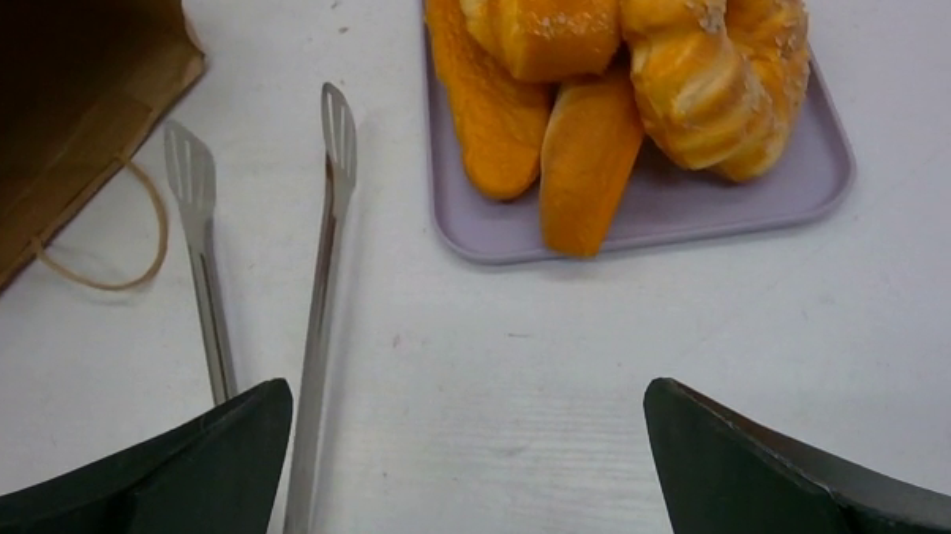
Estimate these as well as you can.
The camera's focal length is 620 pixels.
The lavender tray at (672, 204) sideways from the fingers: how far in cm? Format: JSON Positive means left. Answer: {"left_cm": -10.7}
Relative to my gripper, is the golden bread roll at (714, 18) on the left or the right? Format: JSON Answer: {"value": "right"}
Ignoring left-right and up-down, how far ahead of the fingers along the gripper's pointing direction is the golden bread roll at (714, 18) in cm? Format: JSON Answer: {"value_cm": 17.1}
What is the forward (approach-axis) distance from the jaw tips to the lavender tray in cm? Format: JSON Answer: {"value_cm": 16.8}
